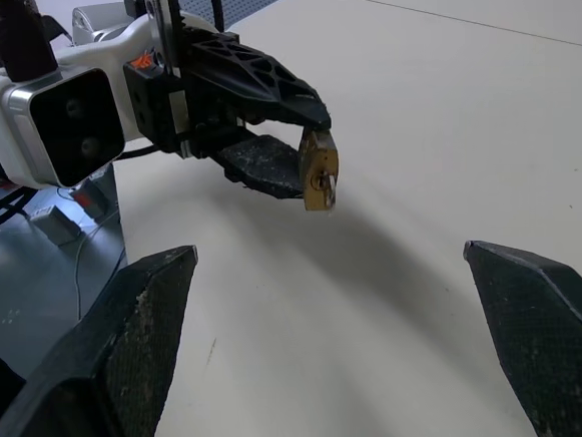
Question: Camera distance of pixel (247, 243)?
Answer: 10.7 inches

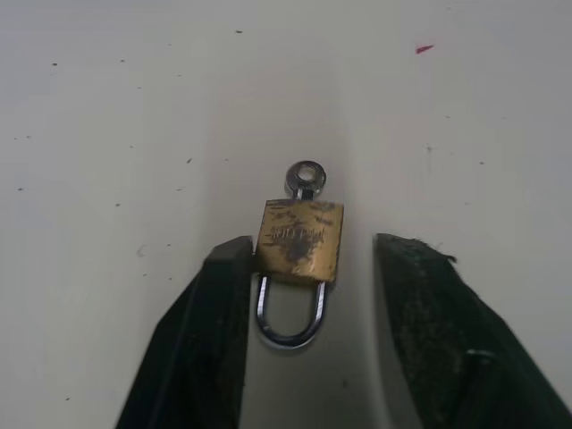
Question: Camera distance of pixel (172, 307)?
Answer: 2.9 inches

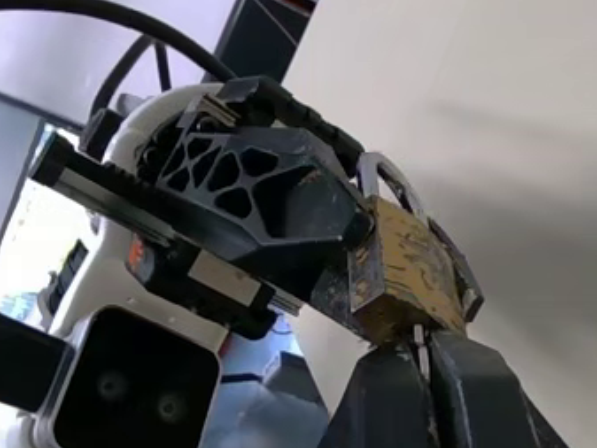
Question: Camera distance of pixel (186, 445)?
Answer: 7.2 inches

